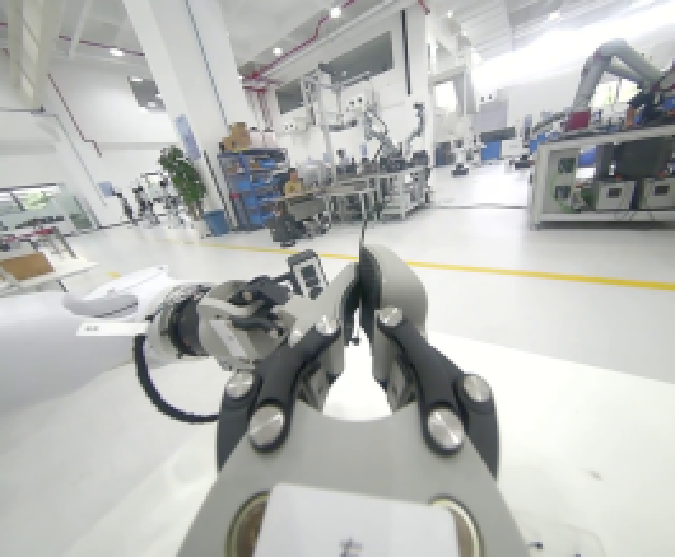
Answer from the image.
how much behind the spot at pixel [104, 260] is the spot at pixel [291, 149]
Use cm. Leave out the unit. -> 224
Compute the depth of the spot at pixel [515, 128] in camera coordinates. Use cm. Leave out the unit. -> 580
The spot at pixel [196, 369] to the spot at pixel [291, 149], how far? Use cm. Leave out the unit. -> 603
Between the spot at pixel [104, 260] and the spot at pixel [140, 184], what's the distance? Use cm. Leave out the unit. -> 291
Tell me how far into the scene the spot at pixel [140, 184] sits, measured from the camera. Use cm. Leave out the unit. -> 588
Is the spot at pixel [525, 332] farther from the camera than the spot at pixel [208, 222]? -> No
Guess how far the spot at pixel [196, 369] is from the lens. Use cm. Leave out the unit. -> 146
